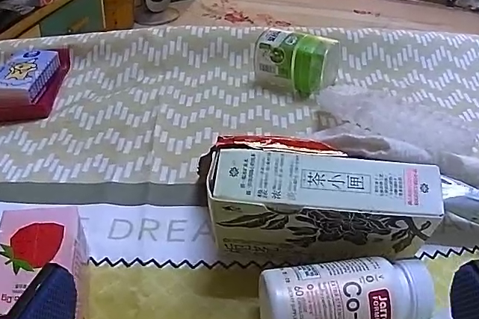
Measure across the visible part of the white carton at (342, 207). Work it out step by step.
Physical size ~ 11.5 cm
Edge pixels: (207, 199), (442, 214)
Apparent size = sqrt((442 - 207)**2 + (214 - 199)**2) = 235 px
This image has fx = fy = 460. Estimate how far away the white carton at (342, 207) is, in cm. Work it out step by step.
Depth = focal length * physical size / apparent size = 460 * 11.5 / 235 = 22.5 cm
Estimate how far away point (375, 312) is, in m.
0.196
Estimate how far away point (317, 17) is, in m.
2.048
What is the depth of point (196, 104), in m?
0.403
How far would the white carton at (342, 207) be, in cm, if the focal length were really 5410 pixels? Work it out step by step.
Depth = focal length * physical size / apparent size = 5410 * 11.5 / 235 = 264.7 cm
